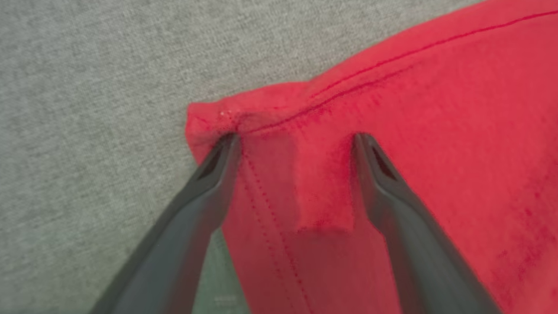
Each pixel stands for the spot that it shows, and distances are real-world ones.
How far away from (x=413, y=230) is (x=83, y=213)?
90 millimetres

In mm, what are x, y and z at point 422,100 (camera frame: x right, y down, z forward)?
(50, -20, 98)

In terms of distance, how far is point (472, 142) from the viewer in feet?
0.33

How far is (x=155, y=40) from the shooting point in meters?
0.09

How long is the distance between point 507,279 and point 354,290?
56mm

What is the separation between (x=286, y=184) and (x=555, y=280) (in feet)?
0.35

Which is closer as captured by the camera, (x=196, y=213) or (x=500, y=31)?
(x=196, y=213)

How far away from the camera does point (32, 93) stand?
84 millimetres

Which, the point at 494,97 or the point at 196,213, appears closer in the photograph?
the point at 196,213

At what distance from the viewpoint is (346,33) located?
91 mm

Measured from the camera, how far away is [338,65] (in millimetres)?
92

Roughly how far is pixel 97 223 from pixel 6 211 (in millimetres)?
26

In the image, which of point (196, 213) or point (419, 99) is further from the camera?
point (419, 99)

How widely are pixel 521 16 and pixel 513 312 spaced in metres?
0.11

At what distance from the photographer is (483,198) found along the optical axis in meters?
0.10

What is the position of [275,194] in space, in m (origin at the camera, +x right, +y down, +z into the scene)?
(-0.001, 0.012, 0.093)

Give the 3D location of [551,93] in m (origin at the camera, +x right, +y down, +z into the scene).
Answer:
(0.104, -0.024, 0.102)

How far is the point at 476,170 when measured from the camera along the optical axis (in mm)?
100

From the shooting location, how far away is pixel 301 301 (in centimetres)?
9.6

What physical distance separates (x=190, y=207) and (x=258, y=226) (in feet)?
0.09

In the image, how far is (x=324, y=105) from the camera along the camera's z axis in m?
0.09
